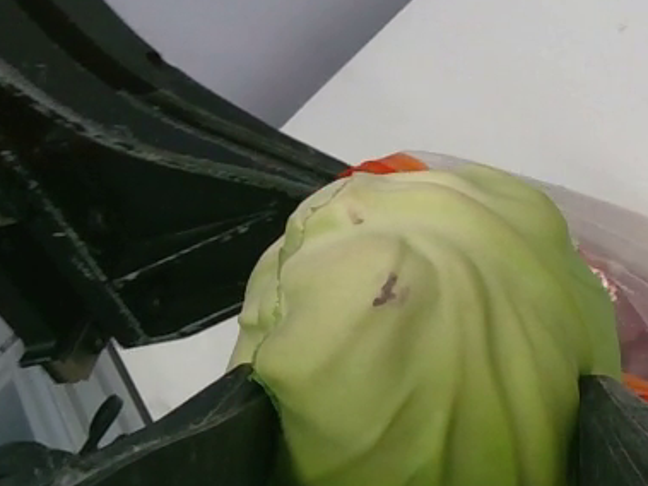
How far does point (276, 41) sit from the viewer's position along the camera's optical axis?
0.678 metres

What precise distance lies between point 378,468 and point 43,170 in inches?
4.62

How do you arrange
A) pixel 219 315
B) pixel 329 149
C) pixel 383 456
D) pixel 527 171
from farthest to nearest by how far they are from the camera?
pixel 329 149, pixel 527 171, pixel 219 315, pixel 383 456

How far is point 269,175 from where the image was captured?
7.93 inches

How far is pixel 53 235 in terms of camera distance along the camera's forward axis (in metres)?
0.198

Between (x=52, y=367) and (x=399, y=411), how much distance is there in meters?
0.123

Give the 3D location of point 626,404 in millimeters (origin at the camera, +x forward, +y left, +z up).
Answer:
(111, -48, -26)

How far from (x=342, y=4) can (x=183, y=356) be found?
343 millimetres

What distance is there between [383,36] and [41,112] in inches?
20.25

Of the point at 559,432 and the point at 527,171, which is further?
the point at 527,171

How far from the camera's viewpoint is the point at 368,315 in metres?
0.125

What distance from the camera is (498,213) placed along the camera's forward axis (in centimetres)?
14.4

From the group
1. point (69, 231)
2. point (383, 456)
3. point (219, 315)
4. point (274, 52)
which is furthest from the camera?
point (274, 52)

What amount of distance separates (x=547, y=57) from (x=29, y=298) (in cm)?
45.1

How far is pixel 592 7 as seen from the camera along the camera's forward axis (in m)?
0.548

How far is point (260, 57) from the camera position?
0.679 metres

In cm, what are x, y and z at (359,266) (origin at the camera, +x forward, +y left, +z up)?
(13.3, -0.7, -0.4)

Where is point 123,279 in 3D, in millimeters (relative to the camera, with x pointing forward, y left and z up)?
(208, 52, -10)

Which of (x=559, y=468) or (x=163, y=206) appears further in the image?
(x=163, y=206)

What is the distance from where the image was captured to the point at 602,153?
0.482 meters

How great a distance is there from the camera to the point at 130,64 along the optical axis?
0.206 meters

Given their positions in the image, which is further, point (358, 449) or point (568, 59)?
point (568, 59)

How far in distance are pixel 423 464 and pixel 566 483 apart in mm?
28
